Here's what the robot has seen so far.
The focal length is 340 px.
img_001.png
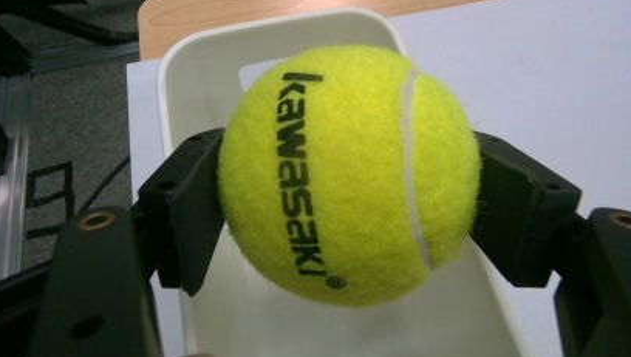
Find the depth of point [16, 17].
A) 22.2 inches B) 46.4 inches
B)
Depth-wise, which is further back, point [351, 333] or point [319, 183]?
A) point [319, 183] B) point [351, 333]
B)
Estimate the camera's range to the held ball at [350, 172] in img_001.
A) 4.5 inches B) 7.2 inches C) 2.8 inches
C)
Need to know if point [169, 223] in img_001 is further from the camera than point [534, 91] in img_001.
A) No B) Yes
A)
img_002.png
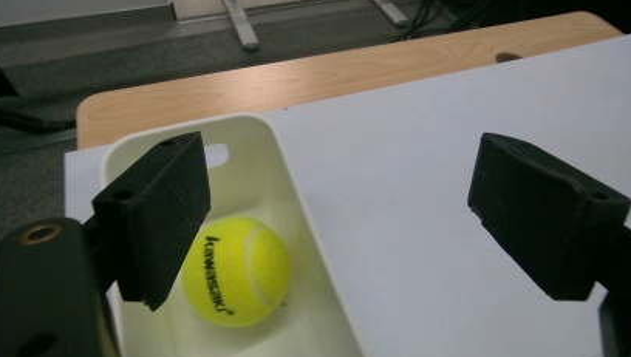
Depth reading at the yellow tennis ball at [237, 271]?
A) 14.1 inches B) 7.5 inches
B)
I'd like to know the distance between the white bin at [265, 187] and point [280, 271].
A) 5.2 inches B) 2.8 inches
B)
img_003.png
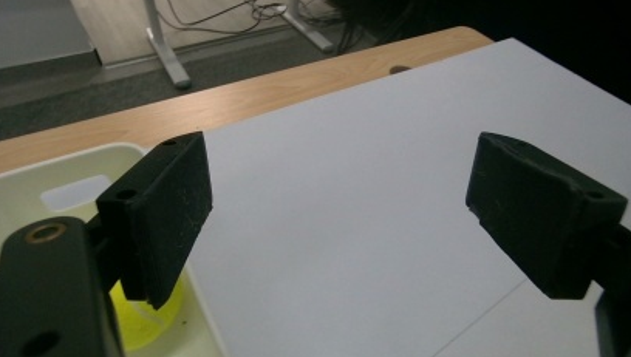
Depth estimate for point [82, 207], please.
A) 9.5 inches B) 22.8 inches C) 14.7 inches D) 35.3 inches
A)
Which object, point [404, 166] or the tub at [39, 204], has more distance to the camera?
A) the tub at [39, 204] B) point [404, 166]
B)
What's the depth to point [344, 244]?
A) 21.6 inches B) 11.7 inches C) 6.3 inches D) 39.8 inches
B)
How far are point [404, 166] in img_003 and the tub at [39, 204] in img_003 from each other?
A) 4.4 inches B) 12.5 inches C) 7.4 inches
B)
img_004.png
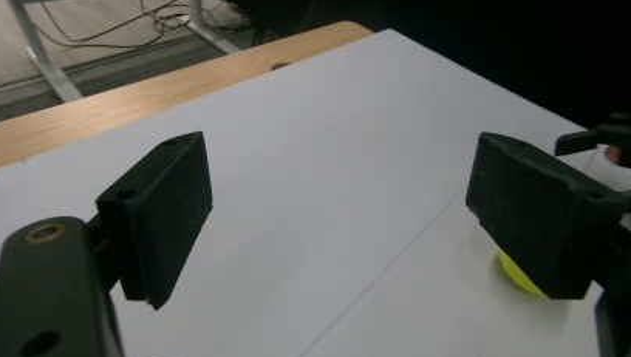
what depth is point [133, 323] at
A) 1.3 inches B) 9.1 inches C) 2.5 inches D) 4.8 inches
B)
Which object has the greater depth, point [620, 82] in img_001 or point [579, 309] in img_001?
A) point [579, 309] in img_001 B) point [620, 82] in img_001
B)
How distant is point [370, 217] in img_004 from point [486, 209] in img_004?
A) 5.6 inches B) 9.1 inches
B)
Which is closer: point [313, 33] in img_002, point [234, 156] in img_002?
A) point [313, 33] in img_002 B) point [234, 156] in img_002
B)
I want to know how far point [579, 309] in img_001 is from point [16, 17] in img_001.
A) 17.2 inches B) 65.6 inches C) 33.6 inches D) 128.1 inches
B)
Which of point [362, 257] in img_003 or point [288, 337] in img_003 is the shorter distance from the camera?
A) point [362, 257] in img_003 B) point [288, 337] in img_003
B)
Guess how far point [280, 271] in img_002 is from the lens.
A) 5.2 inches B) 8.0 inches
B)
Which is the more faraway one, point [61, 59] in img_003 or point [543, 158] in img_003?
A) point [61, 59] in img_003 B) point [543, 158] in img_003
A)
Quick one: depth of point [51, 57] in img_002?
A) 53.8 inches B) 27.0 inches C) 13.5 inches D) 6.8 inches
A)
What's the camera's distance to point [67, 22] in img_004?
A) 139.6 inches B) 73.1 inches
B)
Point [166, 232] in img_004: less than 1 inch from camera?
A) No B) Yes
A)
